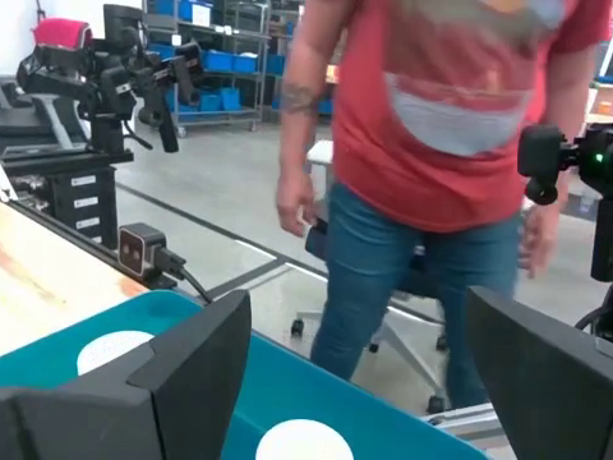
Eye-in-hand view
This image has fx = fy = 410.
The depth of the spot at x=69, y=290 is 415 mm.
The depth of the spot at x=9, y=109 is 2279 mm.
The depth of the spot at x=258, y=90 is 4996 mm.
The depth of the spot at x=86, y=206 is 841 mm.
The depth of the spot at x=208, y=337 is 78 mm.
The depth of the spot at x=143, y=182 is 3287 mm.
